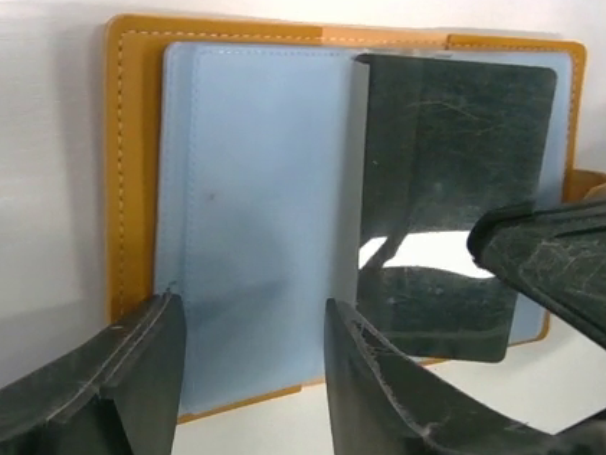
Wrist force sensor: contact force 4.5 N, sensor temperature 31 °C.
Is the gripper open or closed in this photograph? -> It is open.
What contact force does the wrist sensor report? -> The wrist sensor reports a contact force of 4.5 N.
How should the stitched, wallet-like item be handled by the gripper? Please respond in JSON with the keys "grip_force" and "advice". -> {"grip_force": "gentle", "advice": "Grasp it by an outer edge and keep it level so that nothing slides out."}
The card holder at [256, 232] and point [65, 3]: which is further from the camera? -> card holder at [256, 232]
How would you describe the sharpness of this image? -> Slightly soft and grainy.
